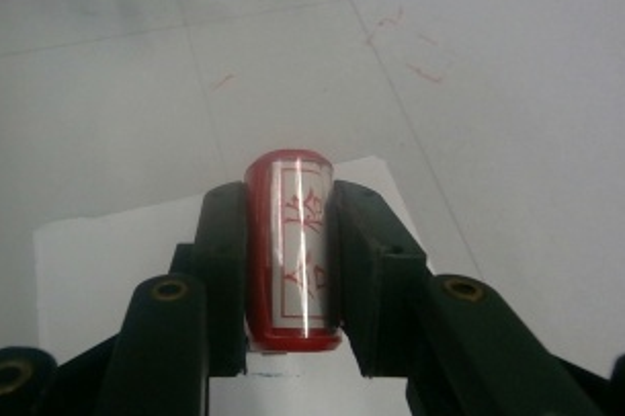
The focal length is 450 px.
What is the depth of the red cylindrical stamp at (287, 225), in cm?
10.1
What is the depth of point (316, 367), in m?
0.161
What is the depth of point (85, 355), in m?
0.068
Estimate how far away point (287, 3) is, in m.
0.242
